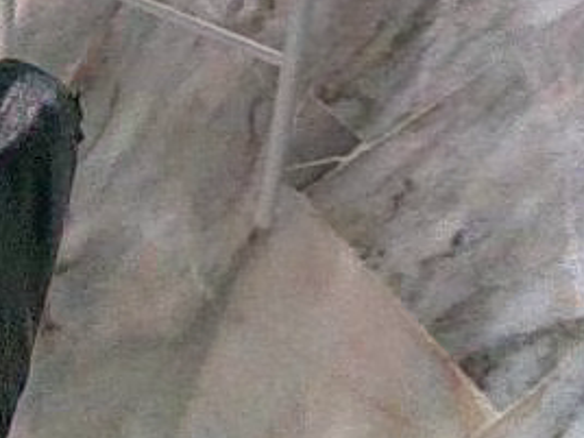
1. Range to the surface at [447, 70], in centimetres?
99.4cm.
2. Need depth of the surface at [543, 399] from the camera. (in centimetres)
79.5cm.
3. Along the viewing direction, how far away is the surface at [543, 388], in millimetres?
799mm.
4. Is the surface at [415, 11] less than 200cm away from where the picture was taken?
Yes.
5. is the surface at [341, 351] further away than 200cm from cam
No.
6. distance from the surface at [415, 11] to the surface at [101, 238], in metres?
0.452m.
